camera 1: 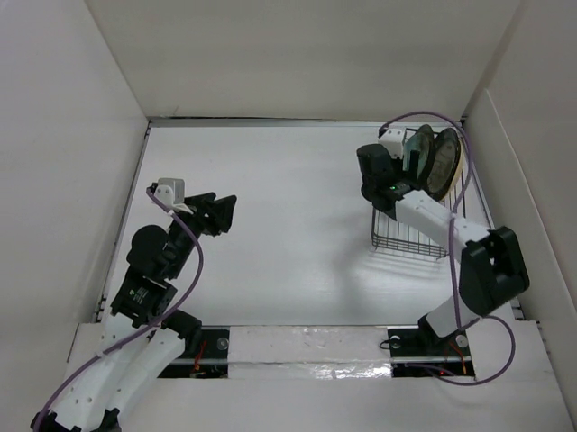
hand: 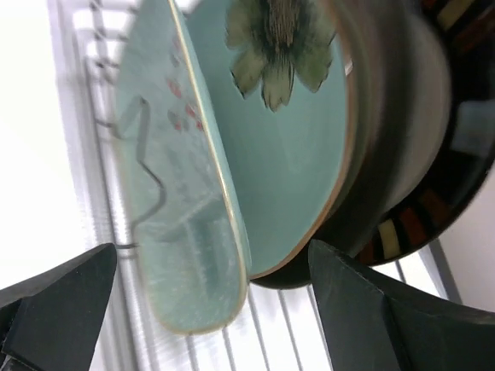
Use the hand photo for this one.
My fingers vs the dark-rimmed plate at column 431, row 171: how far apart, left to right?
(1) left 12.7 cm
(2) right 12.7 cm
2
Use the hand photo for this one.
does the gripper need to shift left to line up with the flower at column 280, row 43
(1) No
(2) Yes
1
